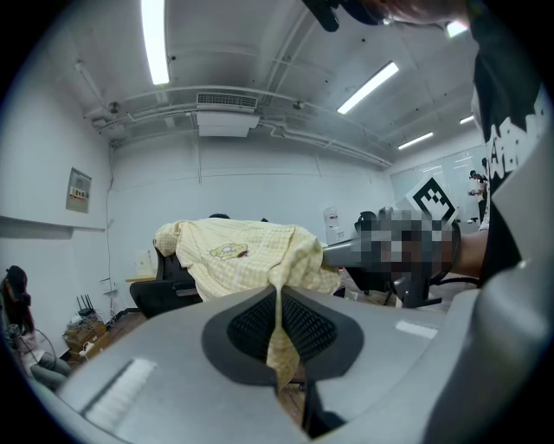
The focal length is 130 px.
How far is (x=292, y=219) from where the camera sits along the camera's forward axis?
8.544ft

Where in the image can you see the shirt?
[242,257]

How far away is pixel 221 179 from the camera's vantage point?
2.156 meters

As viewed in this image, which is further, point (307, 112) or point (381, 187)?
point (381, 187)

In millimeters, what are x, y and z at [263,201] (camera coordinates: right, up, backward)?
(-253, 359, -2422)

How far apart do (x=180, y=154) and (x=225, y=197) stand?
1.163m

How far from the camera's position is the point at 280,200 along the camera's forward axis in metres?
2.552

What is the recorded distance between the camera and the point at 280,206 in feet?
8.338

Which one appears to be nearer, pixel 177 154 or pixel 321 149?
pixel 177 154

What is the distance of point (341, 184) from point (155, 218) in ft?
13.587

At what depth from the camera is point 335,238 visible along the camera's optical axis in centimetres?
262.4

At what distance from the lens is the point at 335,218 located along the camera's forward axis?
2719 millimetres

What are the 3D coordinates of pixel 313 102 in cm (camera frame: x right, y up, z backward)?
(79.4, 256.2, -222.5)

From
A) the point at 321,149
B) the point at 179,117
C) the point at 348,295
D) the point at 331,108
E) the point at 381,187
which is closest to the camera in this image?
the point at 348,295

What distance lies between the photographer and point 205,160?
2.070 m

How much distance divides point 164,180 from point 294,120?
2974 mm

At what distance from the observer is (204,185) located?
203.5cm

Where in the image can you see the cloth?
(279, 334)

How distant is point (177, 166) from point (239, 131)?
49.21 inches
